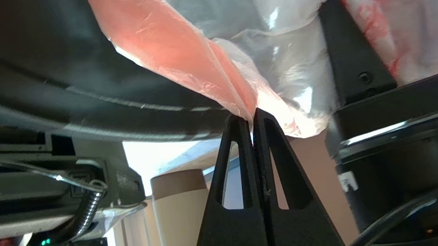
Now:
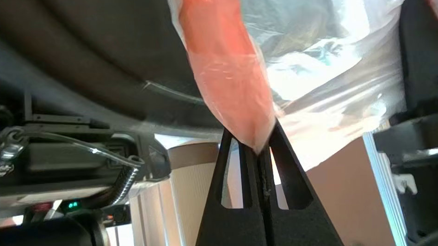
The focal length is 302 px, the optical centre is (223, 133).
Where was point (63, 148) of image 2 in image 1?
[20, 177]
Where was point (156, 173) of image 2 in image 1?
[125, 198]
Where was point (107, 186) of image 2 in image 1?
[70, 215]
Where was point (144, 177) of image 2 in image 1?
[111, 204]
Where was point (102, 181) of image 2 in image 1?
[64, 209]
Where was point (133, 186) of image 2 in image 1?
[98, 213]
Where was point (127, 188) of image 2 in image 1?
[90, 216]
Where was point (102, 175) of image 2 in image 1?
[65, 203]
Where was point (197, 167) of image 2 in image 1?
[182, 195]
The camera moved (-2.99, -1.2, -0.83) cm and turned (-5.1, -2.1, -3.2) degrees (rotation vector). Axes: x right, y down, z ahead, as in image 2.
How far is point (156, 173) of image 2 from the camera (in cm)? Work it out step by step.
In image 1: (125, 198)
Lens distortion: small
Corrected for the turn = (125, 198) rotated by (5.1, 2.1, 3.2) degrees = (136, 165)
Parallax in x = 136 - 156 = -20 px
Pixels from centre = 136 - 223 = -87 px
Depth = (focal length * move right - pixels from centre * move ahead) / parallax = (302 * (-2.99) - (-87) * (-0.83)) / (-20) = (-902.98 - 72.21) / (-20) = -975.19 / (-20) = 48.8 cm
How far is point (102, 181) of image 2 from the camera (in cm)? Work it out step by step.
In image 1: (64, 209)
Lens distortion: small
Corrected for the turn = (64, 209) rotated by (5.1, 2.1, 3.2) degrees = (77, 172)
Parallax in x = 77 - 102 = -25 px
Pixels from centre = 77 - 223 = -146 px
Depth = (focal length * move right - pixels from centre * move ahead) / parallax = (302 * (-2.99) - (-146) * (-0.83)) / (-25) = (-902.98 - 121.18) / (-25) = -1024.16 / (-25) = 41.0 cm
